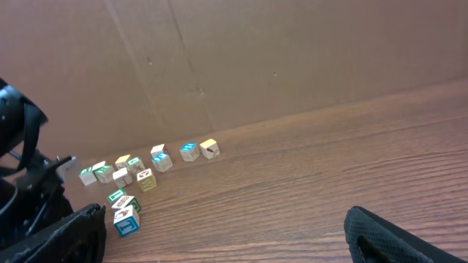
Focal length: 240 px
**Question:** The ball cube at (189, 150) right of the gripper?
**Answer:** no

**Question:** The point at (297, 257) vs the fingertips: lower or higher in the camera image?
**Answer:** lower

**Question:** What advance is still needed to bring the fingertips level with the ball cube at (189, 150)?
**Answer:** around 38.9 cm

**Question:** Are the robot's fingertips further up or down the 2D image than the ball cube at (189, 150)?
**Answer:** down

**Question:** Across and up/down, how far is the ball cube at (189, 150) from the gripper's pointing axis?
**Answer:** left by 9.8 cm, down by 18.7 cm

